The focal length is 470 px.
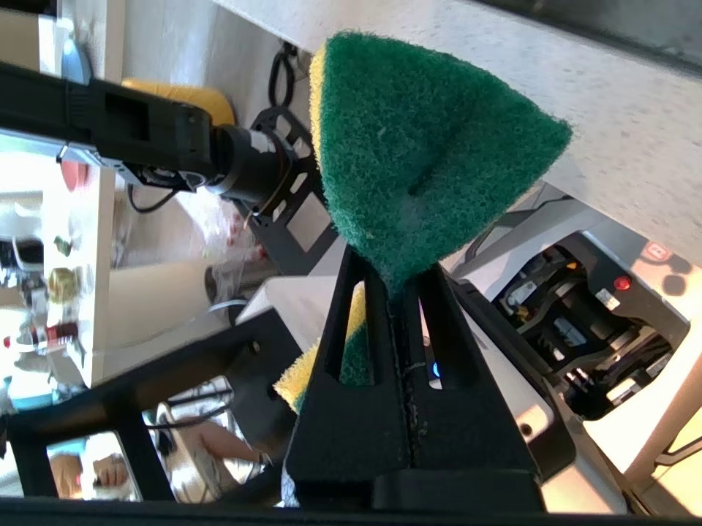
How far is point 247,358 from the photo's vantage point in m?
0.270

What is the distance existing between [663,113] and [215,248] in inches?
79.71

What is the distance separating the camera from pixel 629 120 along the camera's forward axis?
1.071 feet

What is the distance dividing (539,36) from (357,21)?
202 millimetres

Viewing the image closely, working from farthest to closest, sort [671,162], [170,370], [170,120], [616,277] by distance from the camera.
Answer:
[616,277]
[170,120]
[671,162]
[170,370]

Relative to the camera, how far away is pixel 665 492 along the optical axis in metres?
1.144

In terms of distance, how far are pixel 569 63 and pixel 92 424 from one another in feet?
1.268

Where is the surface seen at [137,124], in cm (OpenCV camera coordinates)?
(-20.8, -13.4, 45.2)

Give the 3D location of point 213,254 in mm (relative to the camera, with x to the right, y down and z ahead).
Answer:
(-639, -40, 2166)

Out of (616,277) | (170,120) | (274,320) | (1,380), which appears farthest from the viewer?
(1,380)

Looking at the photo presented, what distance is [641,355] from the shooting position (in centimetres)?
102.6

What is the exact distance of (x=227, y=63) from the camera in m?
2.337

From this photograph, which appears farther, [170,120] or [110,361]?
[110,361]

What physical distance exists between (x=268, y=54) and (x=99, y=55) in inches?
44.31

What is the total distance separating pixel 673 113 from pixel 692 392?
77.7 centimetres

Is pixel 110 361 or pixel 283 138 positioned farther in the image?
pixel 110 361

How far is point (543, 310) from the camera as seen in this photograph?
1026 mm

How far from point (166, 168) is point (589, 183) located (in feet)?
1.267

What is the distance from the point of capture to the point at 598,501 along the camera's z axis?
1.209 feet

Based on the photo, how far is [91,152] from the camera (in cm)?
43.2

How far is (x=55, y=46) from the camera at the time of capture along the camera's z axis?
124.3 centimetres

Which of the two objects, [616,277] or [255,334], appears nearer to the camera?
[255,334]

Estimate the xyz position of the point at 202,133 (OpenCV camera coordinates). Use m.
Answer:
(-0.158, -0.138, 0.497)
